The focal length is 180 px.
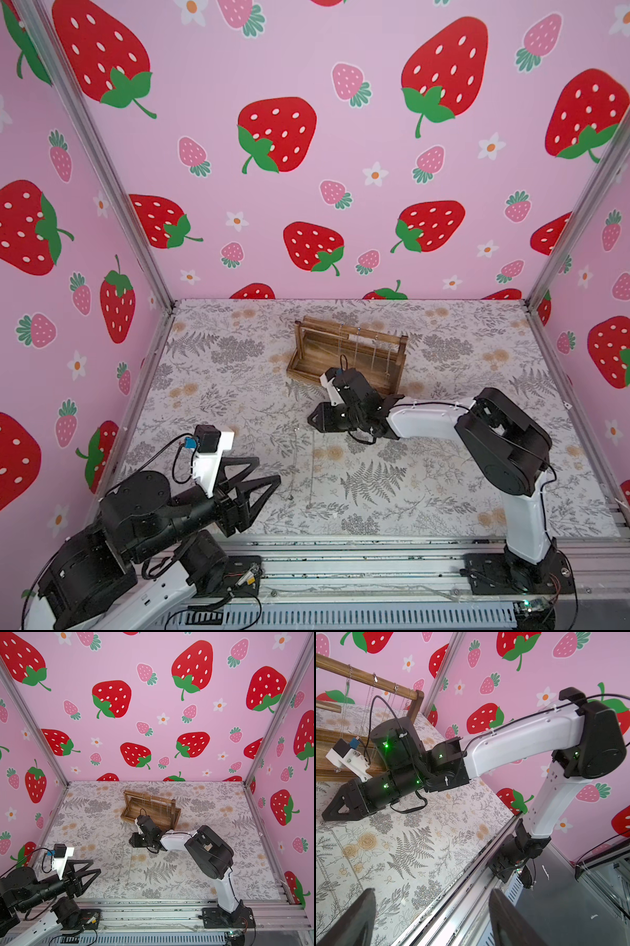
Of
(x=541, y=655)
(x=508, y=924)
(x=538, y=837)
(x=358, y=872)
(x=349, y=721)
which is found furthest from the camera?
(x=541, y=655)

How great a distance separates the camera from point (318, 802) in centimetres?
32.3

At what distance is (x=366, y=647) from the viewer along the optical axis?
561mm

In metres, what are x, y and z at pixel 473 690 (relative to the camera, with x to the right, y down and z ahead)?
(-0.004, -0.426, 0.845)

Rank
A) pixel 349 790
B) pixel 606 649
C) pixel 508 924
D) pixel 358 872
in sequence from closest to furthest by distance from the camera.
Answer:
pixel 508 924 → pixel 349 790 → pixel 358 872 → pixel 606 649

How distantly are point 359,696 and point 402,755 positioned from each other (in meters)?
0.581

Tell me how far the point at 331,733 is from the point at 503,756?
46.3cm

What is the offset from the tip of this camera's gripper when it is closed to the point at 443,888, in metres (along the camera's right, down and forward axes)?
(-0.049, 0.160, 0.296)

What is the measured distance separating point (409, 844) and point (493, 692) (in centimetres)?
70.2

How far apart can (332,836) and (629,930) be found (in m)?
0.993

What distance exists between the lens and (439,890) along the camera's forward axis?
0.379 m

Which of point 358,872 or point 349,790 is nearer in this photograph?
point 349,790

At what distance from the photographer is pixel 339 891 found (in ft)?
0.860

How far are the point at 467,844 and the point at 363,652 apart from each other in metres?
0.703

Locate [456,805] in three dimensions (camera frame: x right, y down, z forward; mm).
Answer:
(-61, 56, 598)

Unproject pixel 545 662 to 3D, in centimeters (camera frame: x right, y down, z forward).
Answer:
(24.6, -42.1, 71.1)

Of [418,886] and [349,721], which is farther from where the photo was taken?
[349,721]

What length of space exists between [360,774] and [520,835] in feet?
1.442

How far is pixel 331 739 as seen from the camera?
0.432 metres

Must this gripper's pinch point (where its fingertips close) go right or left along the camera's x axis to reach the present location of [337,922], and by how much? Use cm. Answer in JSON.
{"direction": "left", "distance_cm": 3.2}

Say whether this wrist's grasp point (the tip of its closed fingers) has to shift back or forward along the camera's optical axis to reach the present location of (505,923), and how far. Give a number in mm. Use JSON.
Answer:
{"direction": "back", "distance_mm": 17}

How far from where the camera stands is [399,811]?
42.8 centimetres

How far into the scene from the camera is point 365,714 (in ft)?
2.029

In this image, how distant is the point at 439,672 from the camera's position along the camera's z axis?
34.51 inches

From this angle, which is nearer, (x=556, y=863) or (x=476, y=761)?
(x=476, y=761)

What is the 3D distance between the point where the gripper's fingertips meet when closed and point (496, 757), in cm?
24.5

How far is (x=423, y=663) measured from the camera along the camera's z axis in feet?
2.564
